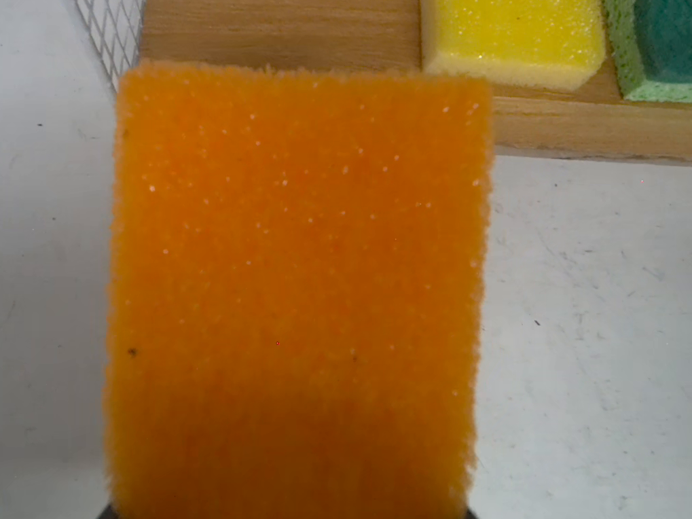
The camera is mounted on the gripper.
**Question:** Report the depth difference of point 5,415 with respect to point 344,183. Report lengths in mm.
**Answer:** 75 mm

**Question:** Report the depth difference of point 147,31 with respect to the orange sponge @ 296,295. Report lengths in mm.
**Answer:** 98 mm

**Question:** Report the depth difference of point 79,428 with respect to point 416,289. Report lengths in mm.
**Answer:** 77 mm

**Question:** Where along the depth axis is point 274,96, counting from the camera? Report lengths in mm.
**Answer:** 79 mm

